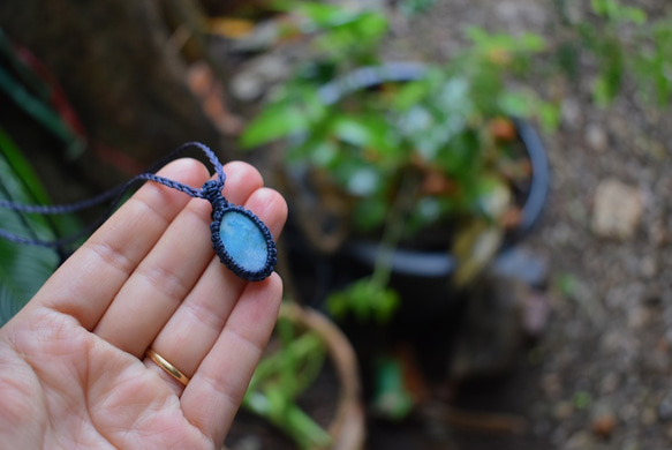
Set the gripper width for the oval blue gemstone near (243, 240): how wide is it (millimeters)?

15 millimeters

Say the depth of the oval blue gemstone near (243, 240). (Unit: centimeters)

Close to 33.1 centimeters.

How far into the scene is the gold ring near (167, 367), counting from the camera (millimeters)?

325 millimeters or so.

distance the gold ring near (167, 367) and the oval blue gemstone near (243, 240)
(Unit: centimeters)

Estimated: 5.4 centimeters.

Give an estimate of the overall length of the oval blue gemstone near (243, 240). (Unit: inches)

I'd say 1.0 inches.

